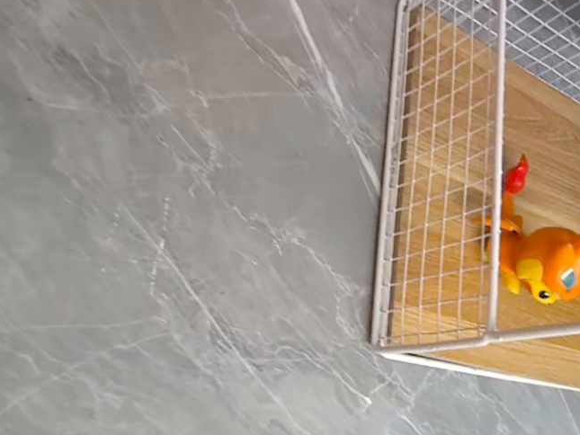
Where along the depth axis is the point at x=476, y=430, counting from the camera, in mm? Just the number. 334
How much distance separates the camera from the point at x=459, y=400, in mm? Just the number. 332
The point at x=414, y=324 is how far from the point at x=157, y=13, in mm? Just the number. 186
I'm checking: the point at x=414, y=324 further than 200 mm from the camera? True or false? True.
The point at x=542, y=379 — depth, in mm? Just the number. 355
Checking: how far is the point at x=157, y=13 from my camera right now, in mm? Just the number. 291
